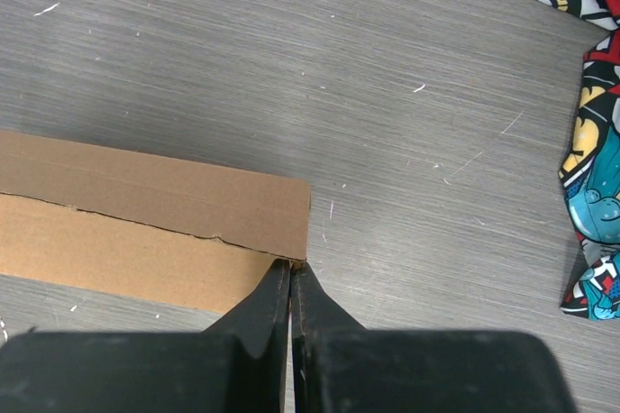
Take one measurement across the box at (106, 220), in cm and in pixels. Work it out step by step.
Actual span ≈ 6.4 cm
Edges: (95, 289), (119, 150)
Span in pixels = √((119 − 95)² + (289 − 150)²) = 141 px
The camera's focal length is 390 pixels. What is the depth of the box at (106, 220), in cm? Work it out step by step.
Distance = focal length × actual span ÷ span in pixels = 390 × 6.4 ÷ 141 = 17.7 cm
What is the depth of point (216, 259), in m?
0.16
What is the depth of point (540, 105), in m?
0.36
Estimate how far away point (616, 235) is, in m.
0.36
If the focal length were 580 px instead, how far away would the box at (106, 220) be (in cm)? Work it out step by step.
Distance = focal length × actual span ÷ span in pixels = 580 × 6.4 ÷ 141 = 26.3 cm
